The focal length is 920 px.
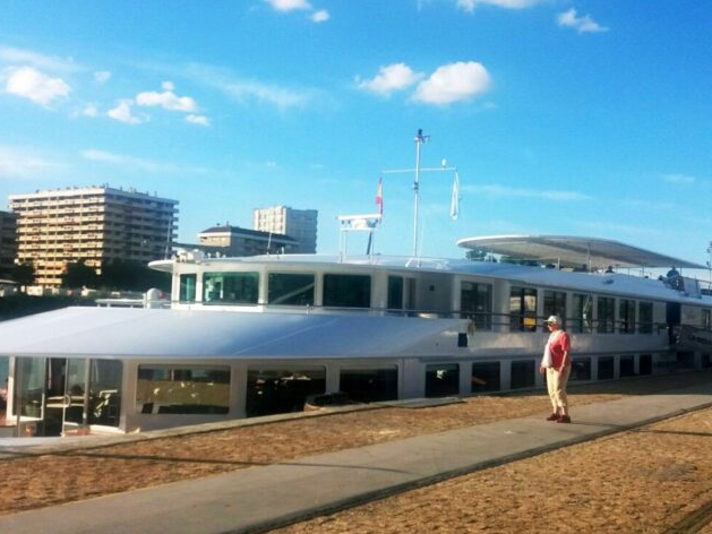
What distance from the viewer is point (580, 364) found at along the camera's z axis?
2882 cm

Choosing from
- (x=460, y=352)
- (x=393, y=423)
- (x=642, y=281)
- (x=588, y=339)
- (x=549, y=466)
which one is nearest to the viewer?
(x=549, y=466)

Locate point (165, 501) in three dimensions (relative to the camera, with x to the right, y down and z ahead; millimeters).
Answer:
(-1621, 2004, 7728)

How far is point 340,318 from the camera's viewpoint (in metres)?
19.2

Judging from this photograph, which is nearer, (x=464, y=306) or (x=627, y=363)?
(x=464, y=306)

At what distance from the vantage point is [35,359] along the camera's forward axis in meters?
17.7

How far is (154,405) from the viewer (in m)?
16.4

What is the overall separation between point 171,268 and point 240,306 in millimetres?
3771

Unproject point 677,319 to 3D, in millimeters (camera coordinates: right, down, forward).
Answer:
(13066, 2156, 37551)

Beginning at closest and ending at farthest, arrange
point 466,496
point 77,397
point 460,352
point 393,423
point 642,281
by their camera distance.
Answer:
1. point 466,496
2. point 393,423
3. point 77,397
4. point 460,352
5. point 642,281

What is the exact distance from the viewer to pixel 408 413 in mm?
15397

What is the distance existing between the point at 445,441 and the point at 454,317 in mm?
10461

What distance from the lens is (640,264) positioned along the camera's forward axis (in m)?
40.1

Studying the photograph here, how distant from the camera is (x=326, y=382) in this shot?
18.4m

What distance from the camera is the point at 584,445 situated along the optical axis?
12550 mm

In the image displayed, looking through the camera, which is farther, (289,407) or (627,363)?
(627,363)

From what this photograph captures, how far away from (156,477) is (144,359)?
7.13 m

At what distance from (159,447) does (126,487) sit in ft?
8.15

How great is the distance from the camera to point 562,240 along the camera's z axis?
33986 mm

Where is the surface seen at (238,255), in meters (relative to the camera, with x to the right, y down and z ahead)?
(-3.15, -0.31, 24.40)

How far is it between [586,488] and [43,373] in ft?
38.2

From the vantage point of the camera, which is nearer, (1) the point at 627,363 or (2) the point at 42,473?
(2) the point at 42,473

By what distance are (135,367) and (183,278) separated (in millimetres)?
6361
